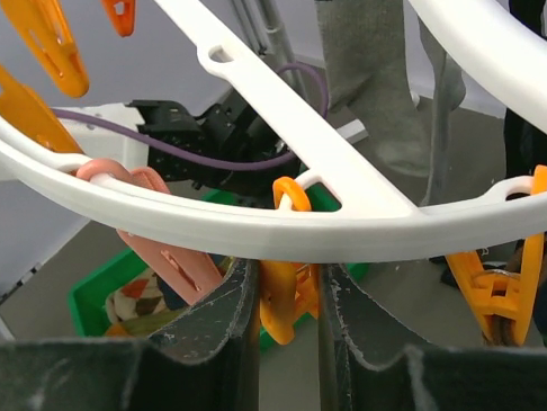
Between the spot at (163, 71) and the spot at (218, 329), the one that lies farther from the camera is the spot at (163, 71).
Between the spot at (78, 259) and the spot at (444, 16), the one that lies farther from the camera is the spot at (78, 259).
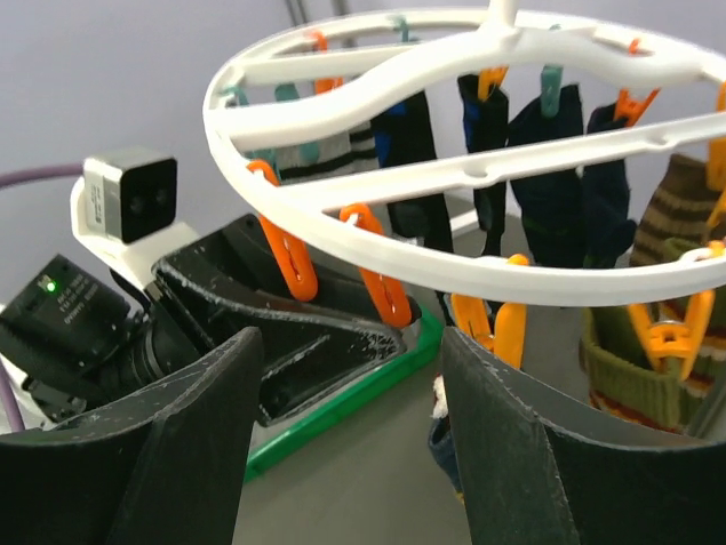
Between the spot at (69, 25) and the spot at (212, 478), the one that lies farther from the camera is the spot at (69, 25).
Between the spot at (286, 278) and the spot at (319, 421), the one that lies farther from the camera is the spot at (319, 421).
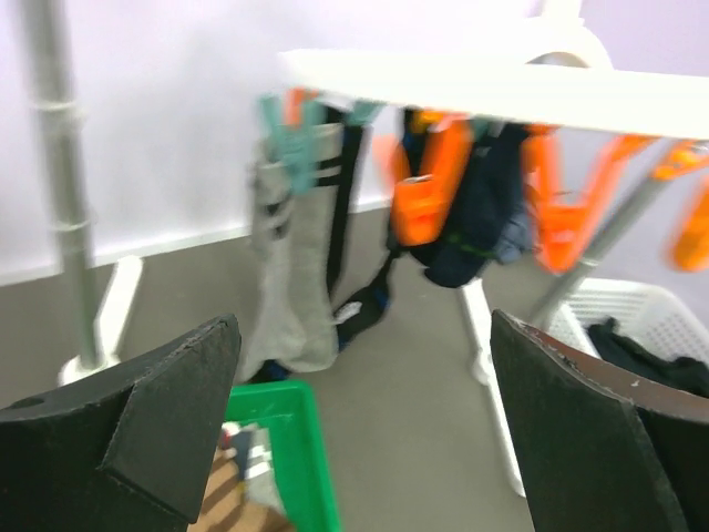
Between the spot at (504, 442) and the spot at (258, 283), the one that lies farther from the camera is the spot at (258, 283).
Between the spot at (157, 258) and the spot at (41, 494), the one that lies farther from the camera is the spot at (157, 258).
